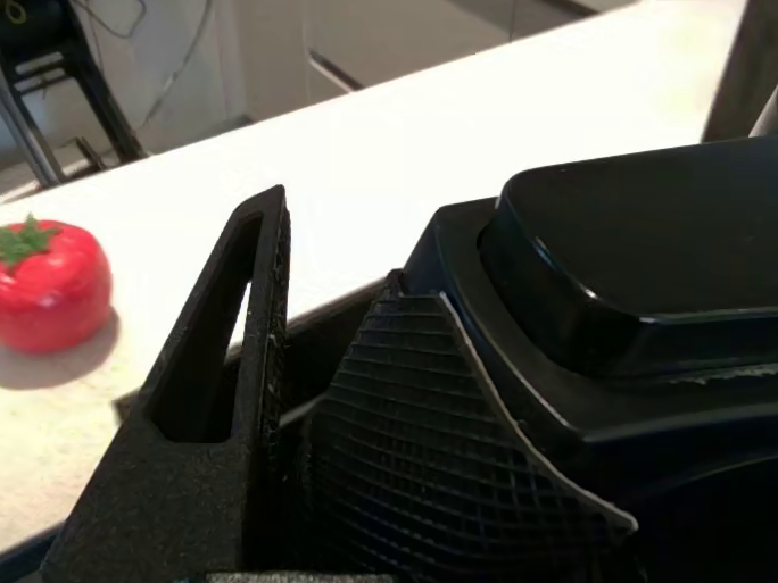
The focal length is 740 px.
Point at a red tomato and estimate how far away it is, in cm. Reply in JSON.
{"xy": [39, 275], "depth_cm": 40.0}
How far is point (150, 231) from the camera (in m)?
0.519
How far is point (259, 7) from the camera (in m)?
1.695
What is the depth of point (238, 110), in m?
2.023
